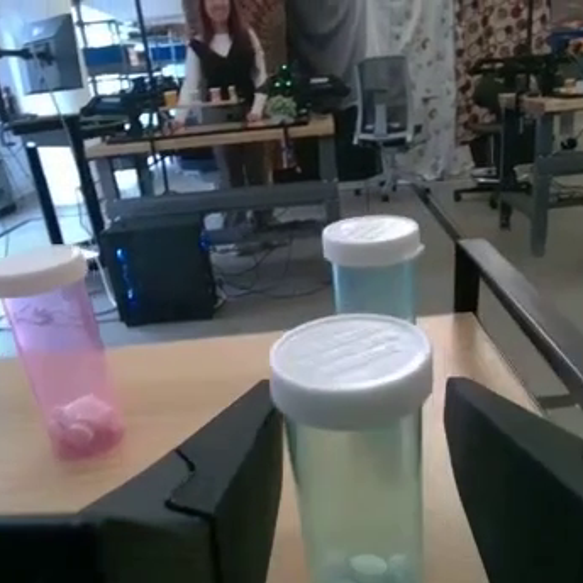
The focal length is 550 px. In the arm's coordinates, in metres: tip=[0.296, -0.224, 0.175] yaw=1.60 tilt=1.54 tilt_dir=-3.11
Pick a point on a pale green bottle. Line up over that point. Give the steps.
Pale green bottle: at (351, 407)
Where the gripper would land: (373, 399)
Offset right in the picture ≈ -0.005 m
Offset up in the picture ≈ -0.021 m
Picture right, in the arm's axes = (cos(yaw), sin(yaw)) = (cos(1.60), sin(1.60)) = (-0.029, 1.000)
Picture up, in the arm's axes = (-sin(yaw), cos(yaw)) = (-1.000, -0.029)
Move = offset right × picture right + offset up × picture up = -0.005 × (-0.029, 1.000) + (-0.021) × (-1.000, -0.029) = (0.021, -0.004) m
New position = tip + move = (0.296, -0.224) + (0.021, -0.004) = (0.317, -0.228) m
Distance to move = √(0.021² + (-0.004)²) = 0.021 m
Already lined up (within 0.02 m)? 0.021 ≥ 0.02, so no
